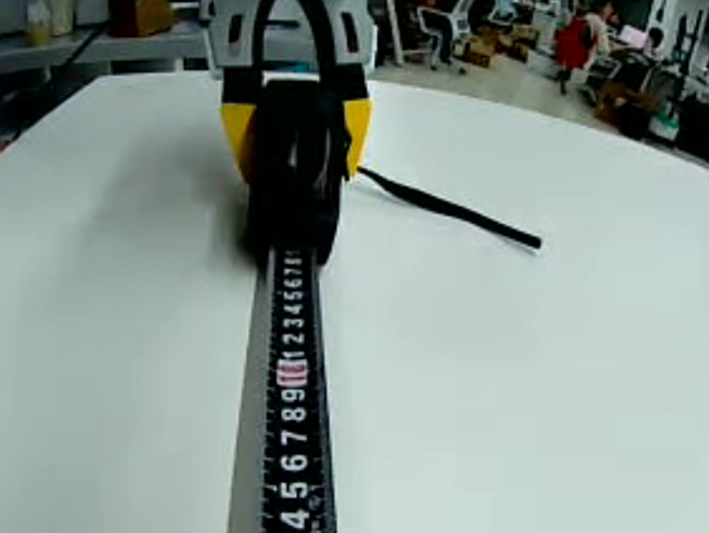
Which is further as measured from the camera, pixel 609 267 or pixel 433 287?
pixel 609 267

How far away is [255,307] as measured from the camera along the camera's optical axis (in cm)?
24.3

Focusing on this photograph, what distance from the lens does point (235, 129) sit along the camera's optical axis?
0.944ft

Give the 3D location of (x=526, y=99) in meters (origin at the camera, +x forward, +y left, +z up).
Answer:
(4.134, -1.420, 1.438)

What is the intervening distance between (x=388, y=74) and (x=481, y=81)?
878 mm

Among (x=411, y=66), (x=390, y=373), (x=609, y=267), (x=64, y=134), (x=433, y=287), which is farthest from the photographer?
(x=411, y=66)

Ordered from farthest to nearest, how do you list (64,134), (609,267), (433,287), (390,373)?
(64,134) → (609,267) → (433,287) → (390,373)

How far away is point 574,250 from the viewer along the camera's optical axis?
35.0 centimetres

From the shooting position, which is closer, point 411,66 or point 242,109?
point 242,109

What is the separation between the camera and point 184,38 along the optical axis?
1015 millimetres

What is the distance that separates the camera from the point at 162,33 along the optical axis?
1087 mm

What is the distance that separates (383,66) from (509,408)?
14.228 feet

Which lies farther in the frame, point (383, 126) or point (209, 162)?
point (383, 126)

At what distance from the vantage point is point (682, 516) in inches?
6.99

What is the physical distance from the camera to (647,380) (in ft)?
0.81

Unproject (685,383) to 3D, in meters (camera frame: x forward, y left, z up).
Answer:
(0.252, -0.187, -0.054)

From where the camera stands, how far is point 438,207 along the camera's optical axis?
1.152ft

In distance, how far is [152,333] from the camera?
220 mm

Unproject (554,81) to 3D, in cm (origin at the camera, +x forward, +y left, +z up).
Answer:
(484.2, -197.4, 191.7)

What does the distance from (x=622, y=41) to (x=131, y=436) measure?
5.77 metres

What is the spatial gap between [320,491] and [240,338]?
9.5 centimetres

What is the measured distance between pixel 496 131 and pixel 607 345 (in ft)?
1.12

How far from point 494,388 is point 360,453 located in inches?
2.86
